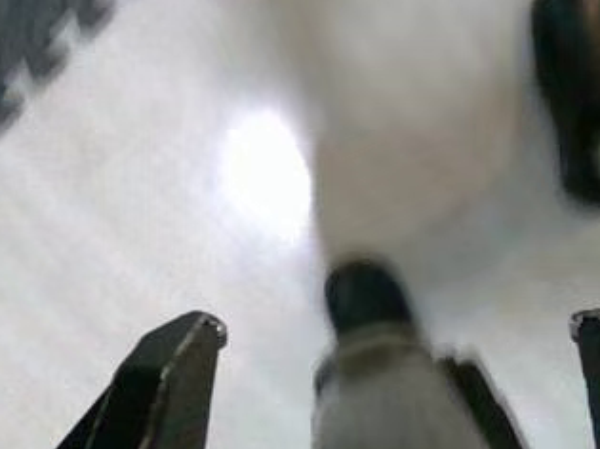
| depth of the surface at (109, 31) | 23.1 inches |
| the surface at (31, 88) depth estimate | 23.2 inches |
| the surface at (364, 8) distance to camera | 23.0 inches |
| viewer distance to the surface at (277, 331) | 24.9 inches |
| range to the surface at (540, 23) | 22.5 inches |
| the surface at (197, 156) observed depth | 23.7 inches |
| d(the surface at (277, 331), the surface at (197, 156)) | 6.1 inches |
